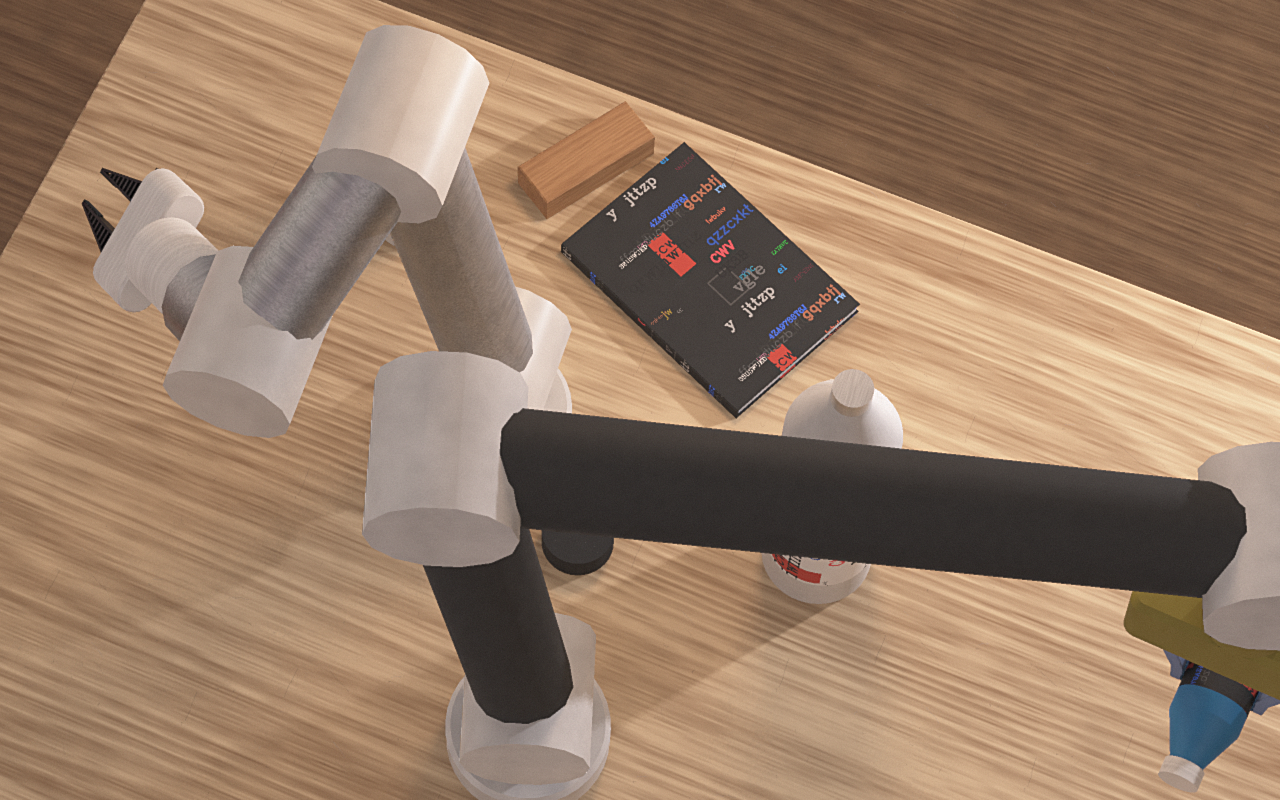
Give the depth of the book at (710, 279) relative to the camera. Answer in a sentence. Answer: It's about 262 centimetres away.
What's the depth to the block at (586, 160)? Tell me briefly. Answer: Approximately 264 centimetres.
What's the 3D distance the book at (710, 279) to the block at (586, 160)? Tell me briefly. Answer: Roughly 14 centimetres in a straight line.
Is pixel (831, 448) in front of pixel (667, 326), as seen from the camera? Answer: yes
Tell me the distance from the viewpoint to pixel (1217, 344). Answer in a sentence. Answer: Pixel (1217, 344) sits about 262 centimetres away.
